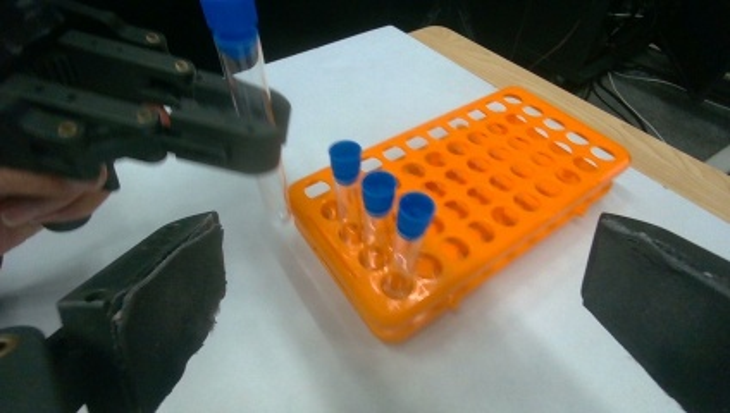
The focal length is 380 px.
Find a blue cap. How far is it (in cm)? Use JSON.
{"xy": [345, 150], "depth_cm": 18.5}
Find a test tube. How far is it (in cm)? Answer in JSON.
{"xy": [417, 207], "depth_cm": 16.0}
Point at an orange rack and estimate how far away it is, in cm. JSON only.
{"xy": [513, 167], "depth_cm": 27.9}
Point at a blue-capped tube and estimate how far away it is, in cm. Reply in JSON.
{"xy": [379, 181], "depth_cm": 17.1}
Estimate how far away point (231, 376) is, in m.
0.226
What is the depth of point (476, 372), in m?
0.227
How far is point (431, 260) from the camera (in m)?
0.226
